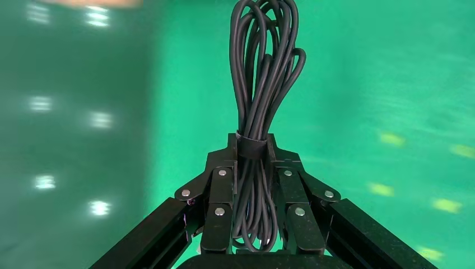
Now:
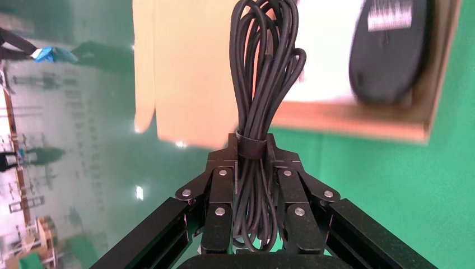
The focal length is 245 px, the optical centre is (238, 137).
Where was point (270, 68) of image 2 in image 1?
moved
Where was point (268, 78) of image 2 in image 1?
moved
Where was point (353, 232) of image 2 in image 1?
on the gripper
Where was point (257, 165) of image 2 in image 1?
moved
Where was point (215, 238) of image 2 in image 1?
on the gripper
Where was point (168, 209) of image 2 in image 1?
on the gripper
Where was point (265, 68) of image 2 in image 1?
moved
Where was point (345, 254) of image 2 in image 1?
on the gripper
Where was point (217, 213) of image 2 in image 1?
on the gripper
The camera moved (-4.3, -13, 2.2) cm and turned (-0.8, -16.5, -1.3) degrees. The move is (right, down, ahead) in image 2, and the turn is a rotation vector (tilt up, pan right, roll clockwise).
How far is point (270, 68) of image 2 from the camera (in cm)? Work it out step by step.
Same point in image 1: it moved, so can't triangulate
Depth by eye ≈ 14.1 cm
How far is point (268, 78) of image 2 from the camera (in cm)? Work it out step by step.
Same point in image 1: it moved, so can't triangulate
Depth by eye ≈ 14.2 cm
